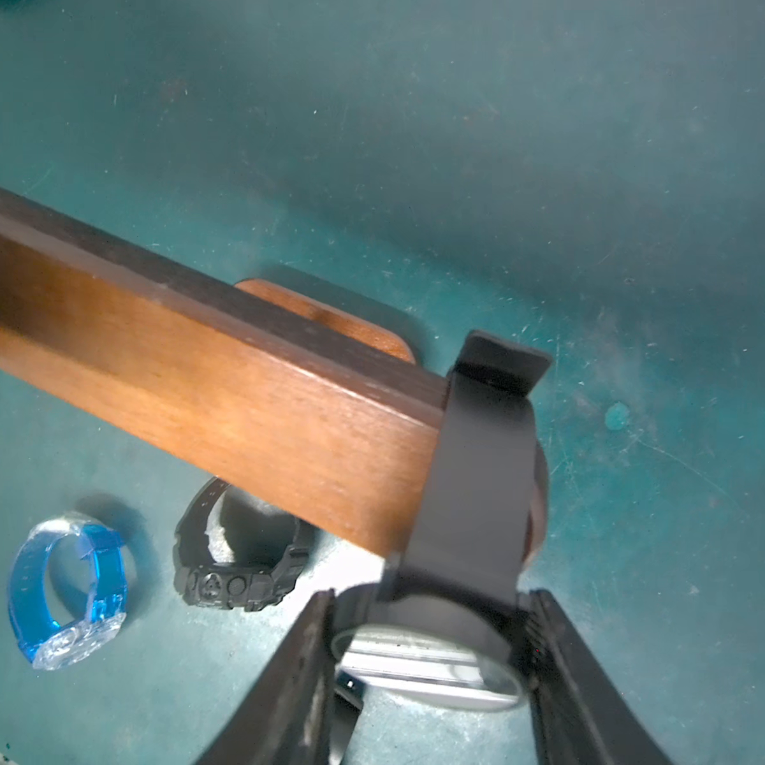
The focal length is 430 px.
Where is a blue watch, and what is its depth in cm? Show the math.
Position in the image: (55, 644)
Endpoints: (8, 595), (126, 586)
Apparent span = sqrt((126 - 8)**2 + (595 - 586)**2) = 118 px
True span ~ 7.2 cm
Distance = focal length * true span / apparent span = 430 * 7.2 / 118 = 26.2 cm
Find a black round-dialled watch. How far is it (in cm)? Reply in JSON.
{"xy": [213, 582], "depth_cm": 21.7}
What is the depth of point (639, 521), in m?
0.243
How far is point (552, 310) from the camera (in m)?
0.255
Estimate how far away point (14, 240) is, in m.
0.112
